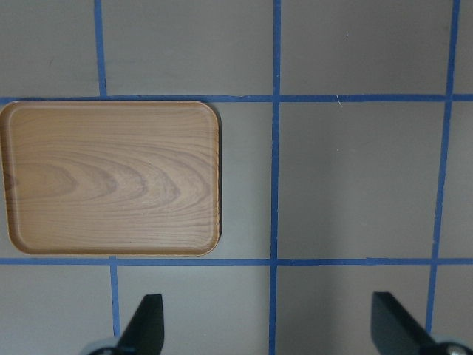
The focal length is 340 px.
The tray seen at x=109, y=177 right of the gripper? Return JSON.

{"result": false}

How much more forward travel do the fingers need to be level with the tray seen at x=109, y=177? Report lengths in cm. Return JSON.

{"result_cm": 33.7}

